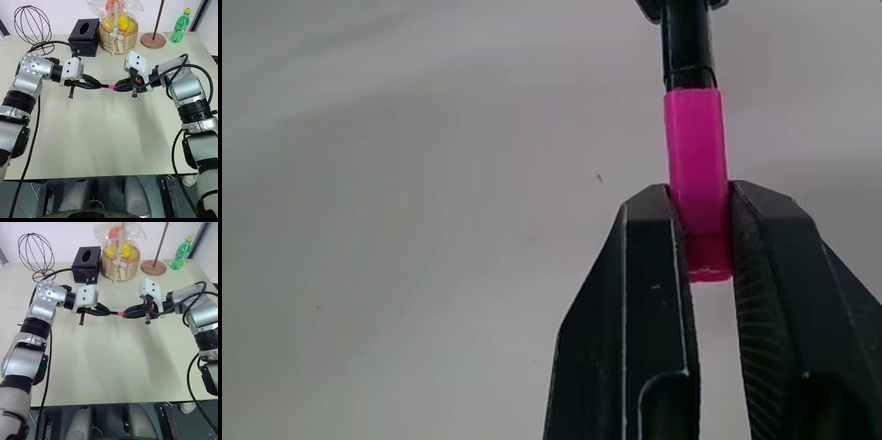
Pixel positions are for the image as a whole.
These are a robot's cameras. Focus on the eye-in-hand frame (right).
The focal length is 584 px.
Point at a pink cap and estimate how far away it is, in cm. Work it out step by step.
Pixel: (694, 160)
Edges: (692, 88), (705, 281)
Apparent size = sqrt((705 - 692)^2 + (281 - 88)^2) = 193 px
Real size: about 3.2 cm
Depth = focal length * real size / apparent size = 584 * 3.2 / 193 = 9.7 cm
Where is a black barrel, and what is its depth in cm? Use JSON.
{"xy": [687, 55], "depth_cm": 10.6}
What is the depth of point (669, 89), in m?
0.10
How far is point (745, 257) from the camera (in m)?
0.08
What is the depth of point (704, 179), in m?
0.10
